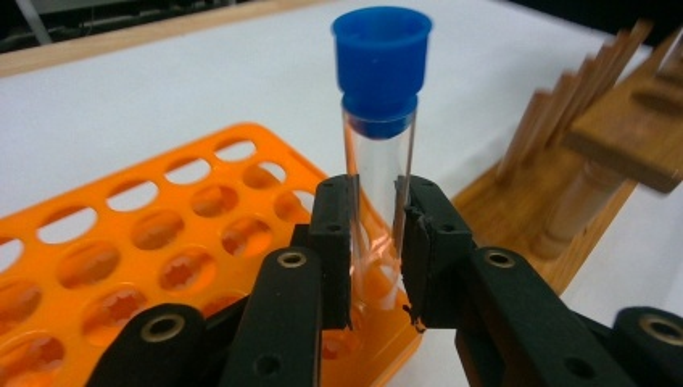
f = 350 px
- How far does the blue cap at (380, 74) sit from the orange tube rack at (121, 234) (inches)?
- 4.3 inches
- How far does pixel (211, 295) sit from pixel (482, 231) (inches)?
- 5.1 inches
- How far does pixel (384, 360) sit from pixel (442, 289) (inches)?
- 1.0 inches
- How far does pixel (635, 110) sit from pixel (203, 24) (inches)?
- 16.9 inches
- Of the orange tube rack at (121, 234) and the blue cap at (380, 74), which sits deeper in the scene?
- the orange tube rack
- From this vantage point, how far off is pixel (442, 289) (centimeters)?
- 7.8 centimeters
